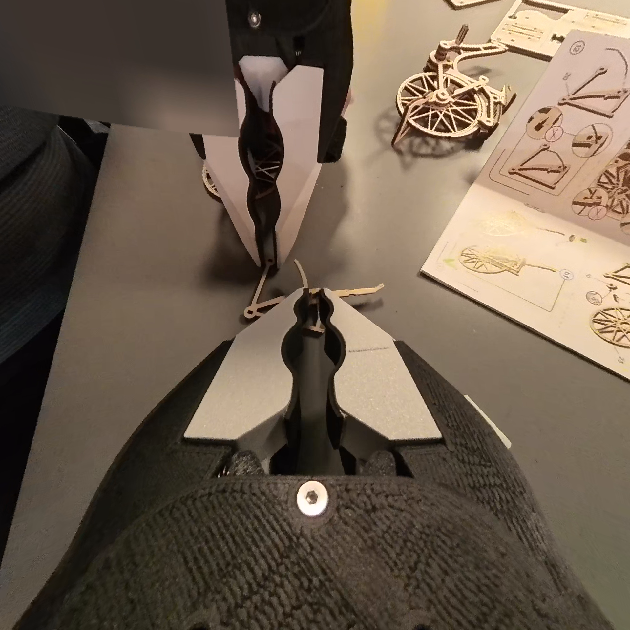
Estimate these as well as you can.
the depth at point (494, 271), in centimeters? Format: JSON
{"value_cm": 16.7}
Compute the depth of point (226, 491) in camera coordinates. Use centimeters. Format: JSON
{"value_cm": 5.1}
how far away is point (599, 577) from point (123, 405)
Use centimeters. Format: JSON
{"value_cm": 23.9}
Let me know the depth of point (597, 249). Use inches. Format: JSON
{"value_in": 6.7}
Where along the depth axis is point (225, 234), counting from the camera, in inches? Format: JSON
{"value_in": 7.3}
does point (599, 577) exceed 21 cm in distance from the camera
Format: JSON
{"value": false}
